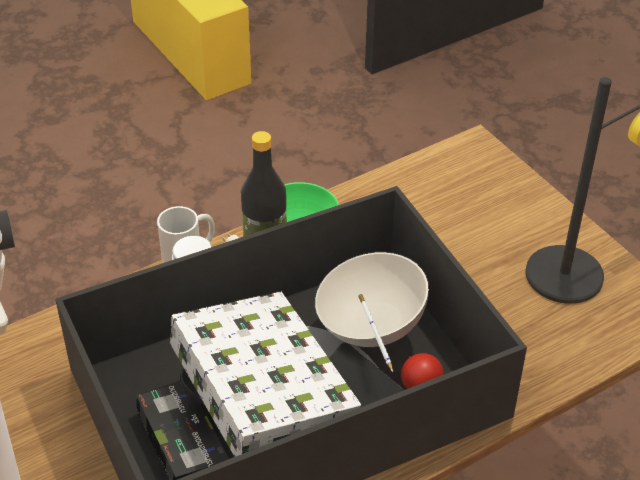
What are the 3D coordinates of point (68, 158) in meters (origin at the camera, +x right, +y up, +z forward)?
(-0.699, 0.227, 3.329)

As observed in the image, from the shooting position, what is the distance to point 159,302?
194.0 centimetres

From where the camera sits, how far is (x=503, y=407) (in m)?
1.86

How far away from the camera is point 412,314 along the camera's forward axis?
1946mm

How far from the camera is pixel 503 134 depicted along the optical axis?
134.43 inches

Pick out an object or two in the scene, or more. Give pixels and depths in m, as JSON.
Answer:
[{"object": "bowl", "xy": [383, 293], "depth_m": 1.998}]

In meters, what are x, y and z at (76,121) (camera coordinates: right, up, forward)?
(-0.701, 0.341, 3.447)

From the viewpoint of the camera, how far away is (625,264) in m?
2.14

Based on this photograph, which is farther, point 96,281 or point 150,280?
point 96,281

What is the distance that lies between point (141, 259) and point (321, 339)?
119.0cm

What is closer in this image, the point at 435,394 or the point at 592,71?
the point at 435,394

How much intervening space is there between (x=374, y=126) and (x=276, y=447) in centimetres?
190.3

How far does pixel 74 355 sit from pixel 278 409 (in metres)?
0.35

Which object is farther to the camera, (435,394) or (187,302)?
(187,302)

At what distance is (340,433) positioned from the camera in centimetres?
169.8

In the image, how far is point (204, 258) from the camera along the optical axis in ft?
6.30

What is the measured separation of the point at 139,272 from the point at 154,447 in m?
0.27

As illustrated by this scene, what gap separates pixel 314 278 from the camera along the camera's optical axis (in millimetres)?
2078
